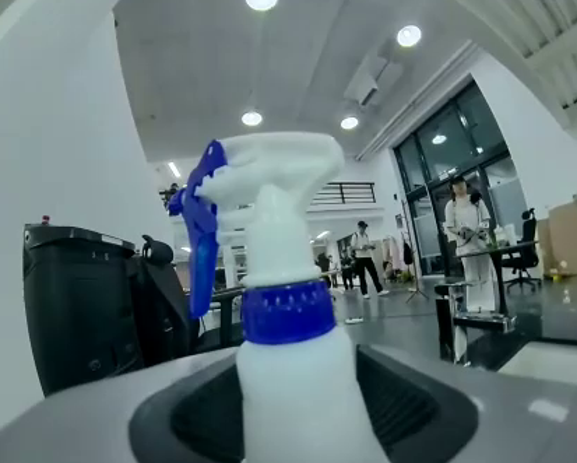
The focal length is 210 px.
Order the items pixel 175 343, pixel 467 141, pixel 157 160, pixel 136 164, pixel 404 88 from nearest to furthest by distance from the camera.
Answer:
pixel 175 343 → pixel 136 164 → pixel 467 141 → pixel 404 88 → pixel 157 160

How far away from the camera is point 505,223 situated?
3083 mm

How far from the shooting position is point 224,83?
14.910 feet

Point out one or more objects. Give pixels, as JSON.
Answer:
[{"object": "translucent white plastic spray bottle", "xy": [303, 437]}]

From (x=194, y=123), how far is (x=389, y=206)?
6.33 metres

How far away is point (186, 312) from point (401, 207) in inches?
247.98

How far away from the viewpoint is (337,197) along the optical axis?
647.5 centimetres

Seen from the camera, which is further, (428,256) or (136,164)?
(428,256)

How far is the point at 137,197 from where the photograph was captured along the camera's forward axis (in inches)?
91.65

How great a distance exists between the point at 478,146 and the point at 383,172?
10.070 ft

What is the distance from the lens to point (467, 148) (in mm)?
3816

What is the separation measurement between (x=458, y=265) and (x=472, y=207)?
363.4cm

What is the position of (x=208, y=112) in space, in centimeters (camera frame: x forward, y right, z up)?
(527.0, -218.9, 323.2)

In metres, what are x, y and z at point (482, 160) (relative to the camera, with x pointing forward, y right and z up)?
(3.384, 4.122, 1.640)

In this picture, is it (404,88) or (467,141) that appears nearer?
(467,141)

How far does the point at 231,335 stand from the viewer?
986mm

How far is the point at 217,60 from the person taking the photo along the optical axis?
3937 mm

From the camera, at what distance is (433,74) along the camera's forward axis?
3.56 m
